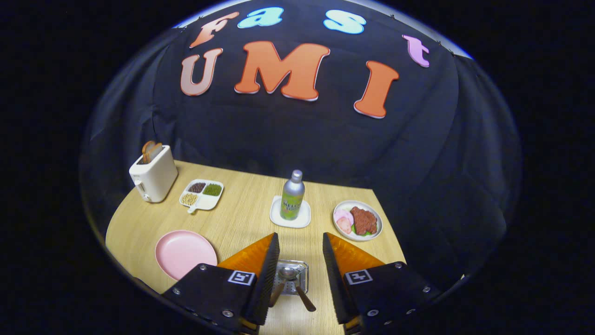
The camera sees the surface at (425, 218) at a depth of 53.9 centimetres.
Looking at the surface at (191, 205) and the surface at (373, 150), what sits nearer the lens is the surface at (191, 205).
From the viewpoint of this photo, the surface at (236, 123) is 62.2 centimetres away.
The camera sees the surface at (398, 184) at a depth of 72.5 centimetres.
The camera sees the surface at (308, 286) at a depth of 27.6 centimetres.
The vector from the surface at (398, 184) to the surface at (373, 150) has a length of 28.7 centimetres.
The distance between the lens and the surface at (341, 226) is 45.9 centimetres.
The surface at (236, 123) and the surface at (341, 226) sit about 65.6 centimetres from each other.
